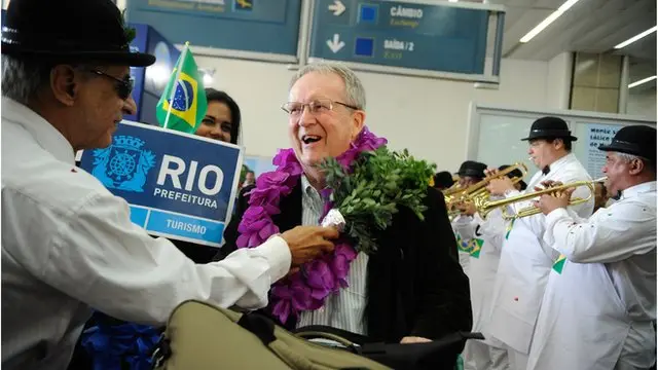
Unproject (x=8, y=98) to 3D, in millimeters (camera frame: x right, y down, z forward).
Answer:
(-823, -223, 1464)

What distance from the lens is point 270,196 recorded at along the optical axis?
2201mm

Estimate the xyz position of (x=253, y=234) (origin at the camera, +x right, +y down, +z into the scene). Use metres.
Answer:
(-0.28, 0.18, 2.09)

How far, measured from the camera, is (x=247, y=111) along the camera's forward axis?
11.1m

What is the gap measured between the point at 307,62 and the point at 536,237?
7.56 ft

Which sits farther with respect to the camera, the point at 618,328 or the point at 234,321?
the point at 618,328

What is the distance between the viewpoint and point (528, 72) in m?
11.8

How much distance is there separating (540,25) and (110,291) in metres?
9.88

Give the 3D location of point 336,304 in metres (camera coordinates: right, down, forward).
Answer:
(0.03, 0.42, 2.00)

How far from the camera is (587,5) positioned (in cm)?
858

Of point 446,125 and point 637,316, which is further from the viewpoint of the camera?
point 446,125

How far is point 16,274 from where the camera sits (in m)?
1.31

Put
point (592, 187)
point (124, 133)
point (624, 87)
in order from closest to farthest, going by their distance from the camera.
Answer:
point (124, 133)
point (592, 187)
point (624, 87)

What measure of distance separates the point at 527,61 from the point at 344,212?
36.1ft

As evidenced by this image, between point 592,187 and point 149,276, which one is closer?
point 149,276

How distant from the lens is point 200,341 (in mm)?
1222

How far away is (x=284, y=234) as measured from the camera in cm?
185

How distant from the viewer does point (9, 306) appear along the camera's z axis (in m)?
1.37

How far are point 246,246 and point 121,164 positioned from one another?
66 centimetres

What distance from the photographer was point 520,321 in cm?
459

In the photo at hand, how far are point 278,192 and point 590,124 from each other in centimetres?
507

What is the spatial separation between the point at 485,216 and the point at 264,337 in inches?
159

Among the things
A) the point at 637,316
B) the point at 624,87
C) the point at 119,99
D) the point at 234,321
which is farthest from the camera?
the point at 624,87
